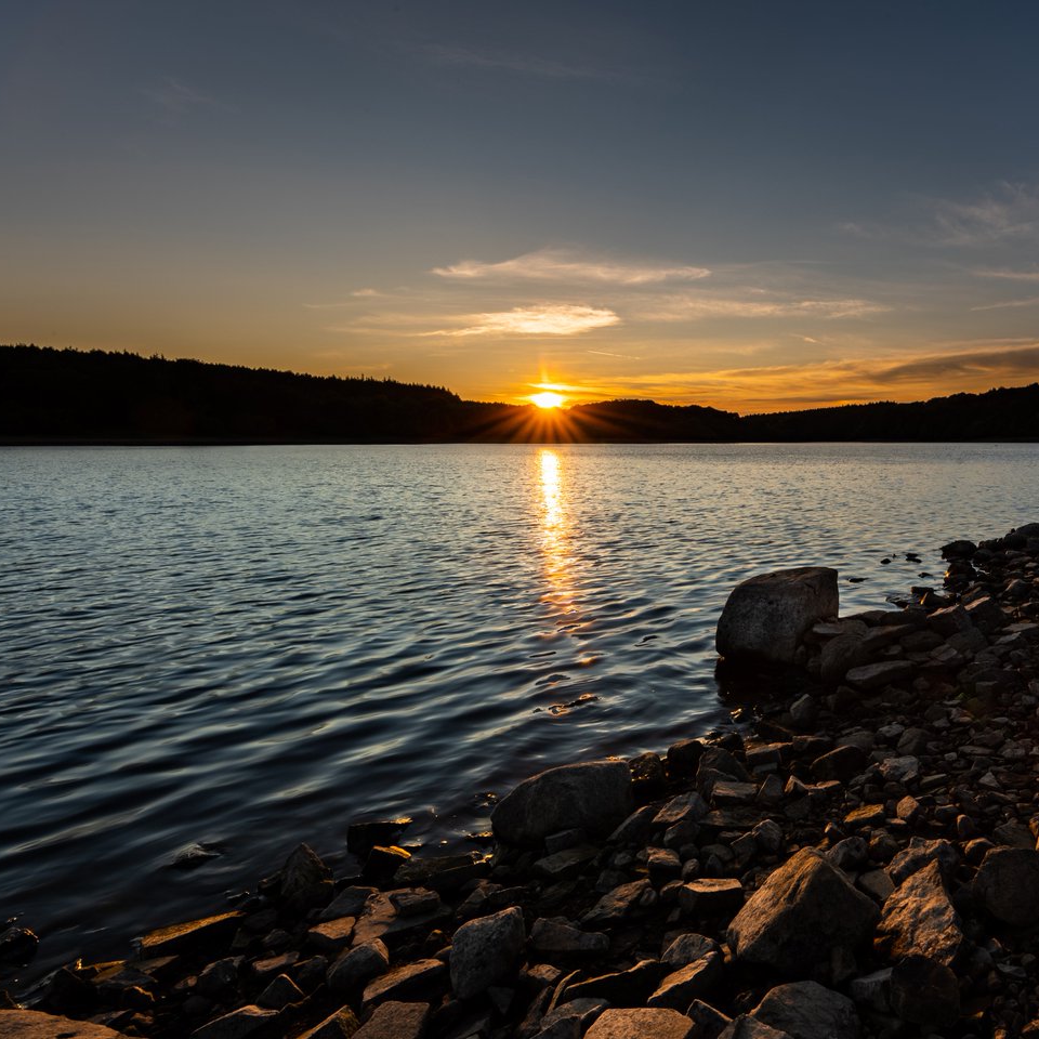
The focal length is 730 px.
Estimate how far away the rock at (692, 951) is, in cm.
447.3
